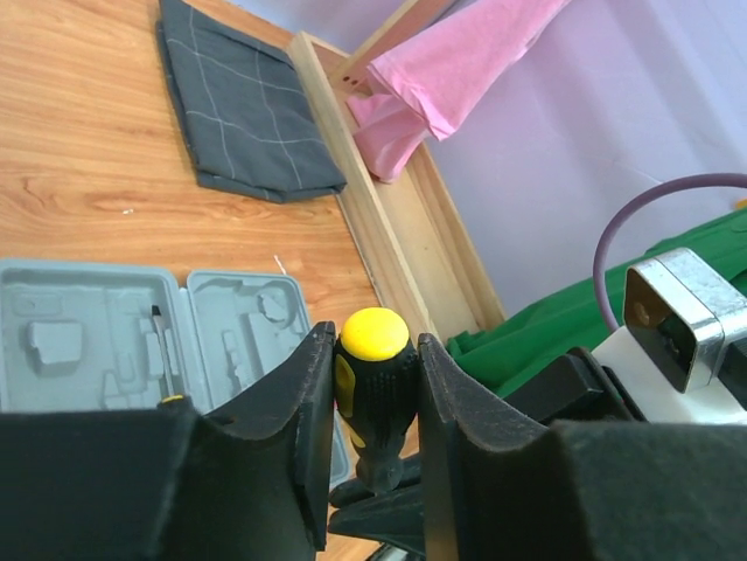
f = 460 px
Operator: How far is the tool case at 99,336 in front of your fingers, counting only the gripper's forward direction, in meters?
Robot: Approximately 0.091 meters.
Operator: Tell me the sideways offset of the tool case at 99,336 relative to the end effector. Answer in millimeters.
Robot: Left by 200 millimeters.
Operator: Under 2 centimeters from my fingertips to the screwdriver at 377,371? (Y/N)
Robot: N.
